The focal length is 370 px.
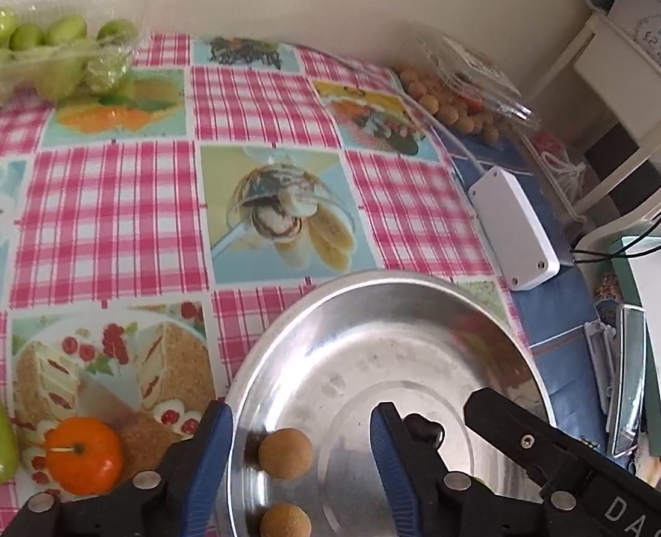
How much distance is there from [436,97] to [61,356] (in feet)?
1.515

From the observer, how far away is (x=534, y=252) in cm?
29.3

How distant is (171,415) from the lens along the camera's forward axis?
0.530ft

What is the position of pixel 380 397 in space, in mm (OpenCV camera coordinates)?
(31, 77, 212)

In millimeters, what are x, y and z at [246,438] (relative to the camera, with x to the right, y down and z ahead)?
(-38, 78, 153)

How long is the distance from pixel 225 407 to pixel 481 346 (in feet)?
0.634

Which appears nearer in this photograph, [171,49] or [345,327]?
[345,327]

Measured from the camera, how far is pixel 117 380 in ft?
0.517

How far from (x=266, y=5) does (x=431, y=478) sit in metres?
0.447

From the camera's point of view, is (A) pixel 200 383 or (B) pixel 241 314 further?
(B) pixel 241 314

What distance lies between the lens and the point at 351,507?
6.75 inches

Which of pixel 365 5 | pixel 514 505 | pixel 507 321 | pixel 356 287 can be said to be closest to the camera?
pixel 514 505

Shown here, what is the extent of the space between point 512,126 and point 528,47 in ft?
0.472

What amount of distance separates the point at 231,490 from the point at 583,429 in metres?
0.334

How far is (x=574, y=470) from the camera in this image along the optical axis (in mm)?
72

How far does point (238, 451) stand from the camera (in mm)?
145

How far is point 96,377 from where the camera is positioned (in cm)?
15.3

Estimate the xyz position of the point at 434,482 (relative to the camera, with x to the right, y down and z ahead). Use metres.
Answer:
(0.026, 0.050, 0.075)

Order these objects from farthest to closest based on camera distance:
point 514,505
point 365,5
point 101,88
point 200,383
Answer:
point 365,5, point 101,88, point 200,383, point 514,505

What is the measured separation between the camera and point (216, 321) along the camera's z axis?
195 mm

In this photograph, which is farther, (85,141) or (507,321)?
(507,321)

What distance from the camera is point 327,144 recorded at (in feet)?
0.992

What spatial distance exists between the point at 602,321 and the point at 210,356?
0.458 metres
